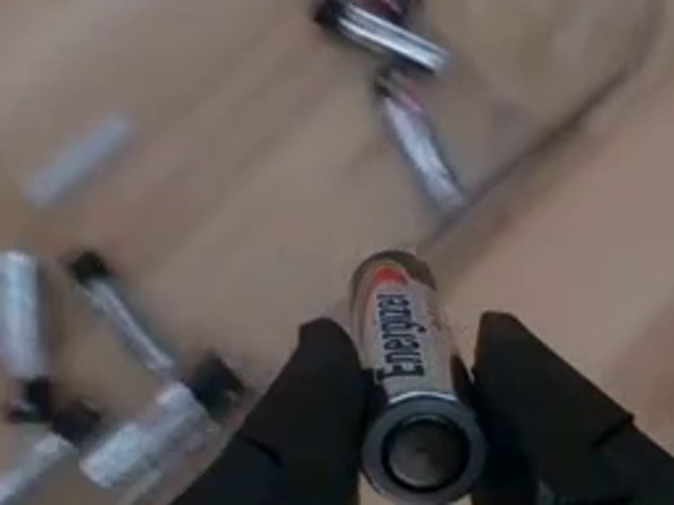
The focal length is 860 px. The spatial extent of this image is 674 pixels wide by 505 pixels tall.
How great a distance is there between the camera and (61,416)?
24.0 cm

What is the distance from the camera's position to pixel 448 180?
25.5cm

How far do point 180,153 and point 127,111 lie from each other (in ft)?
0.072

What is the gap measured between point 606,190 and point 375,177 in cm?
6.8

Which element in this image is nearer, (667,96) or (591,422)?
(591,422)

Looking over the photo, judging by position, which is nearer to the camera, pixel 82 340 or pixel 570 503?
pixel 570 503

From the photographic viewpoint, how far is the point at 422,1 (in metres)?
0.262

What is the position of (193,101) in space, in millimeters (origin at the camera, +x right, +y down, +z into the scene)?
(-45, -47, 262)

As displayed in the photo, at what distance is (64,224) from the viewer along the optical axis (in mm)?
258

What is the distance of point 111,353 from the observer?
0.246 m

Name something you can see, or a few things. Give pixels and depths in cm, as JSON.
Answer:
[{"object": "held battery", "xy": [401, 406], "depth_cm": 8.3}]

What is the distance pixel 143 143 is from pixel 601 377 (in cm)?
15.3

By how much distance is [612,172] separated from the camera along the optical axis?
25.5cm

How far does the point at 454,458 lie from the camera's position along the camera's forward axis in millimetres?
83

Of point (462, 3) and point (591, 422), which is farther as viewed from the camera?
point (462, 3)

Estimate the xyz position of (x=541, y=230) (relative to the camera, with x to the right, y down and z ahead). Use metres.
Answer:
(0.060, -0.007, 0.254)

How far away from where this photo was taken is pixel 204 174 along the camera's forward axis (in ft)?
0.849

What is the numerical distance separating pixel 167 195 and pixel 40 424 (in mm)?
76
